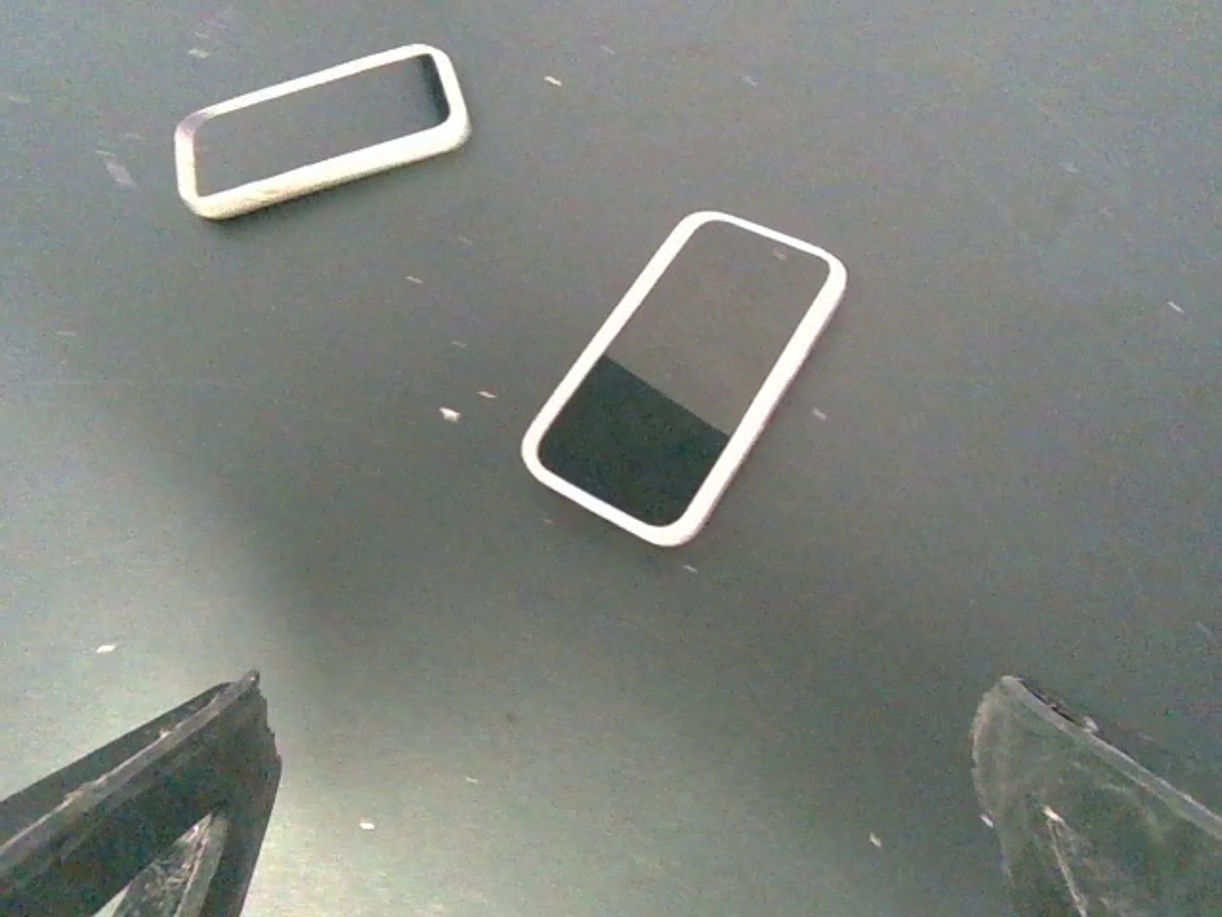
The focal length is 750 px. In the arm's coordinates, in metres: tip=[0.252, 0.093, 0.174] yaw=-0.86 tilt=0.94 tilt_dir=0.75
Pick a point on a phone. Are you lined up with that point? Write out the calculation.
Phone: at (642, 438)
Spot straight below the gripper: (656, 803)
Error right in the image ≈ -0.001 m
Error up in the image ≈ 0.131 m
Image right, in the arm's axes = (cos(yaw), sin(yaw)) = (cos(-0.86), sin(-0.86)) = (0.652, -0.758)
Image up, in the arm's axes = (-sin(yaw), cos(yaw)) = (0.758, 0.652)
Move = error right × image right + error up × image up = -0.001 × (0.652, -0.758) + 0.131 × (0.758, 0.652) = (0.099, 0.086) m
Target = tip + move = (0.252, 0.093) + (0.099, 0.086) = (0.351, 0.179) m
Length of the move = √(0.099² + 0.086²) = 0.131 m
Lined up (within 0.02 m)? 0.131 ≥ 0.02, so no
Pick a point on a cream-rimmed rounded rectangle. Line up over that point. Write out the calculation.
Cream-rimmed rounded rectangle: at (443, 138)
Spot straight below the gripper: (656, 803)
Error right in the image ≈ -0.101 m
Error up in the image ≈ 0.317 m
Image right, in the arm's axes = (cos(yaw), sin(yaw)) = (cos(-0.86), sin(-0.86)) = (0.652, -0.758)
Image up, in the arm's axes = (-sin(yaw), cos(yaw)) = (0.758, 0.652)
Move = error right × image right + error up × image up = -0.101 × (0.652, -0.758) + 0.317 × (0.758, 0.652) = (0.174, 0.283) m
Target = tip + move = (0.252, 0.093) + (0.174, 0.283) = (0.426, 0.376) m
Length of the move = √(0.174² + 0.283²) = 0.332 m
Lined up already (within 0.02 m)? 0.332 ≥ 0.02, so no
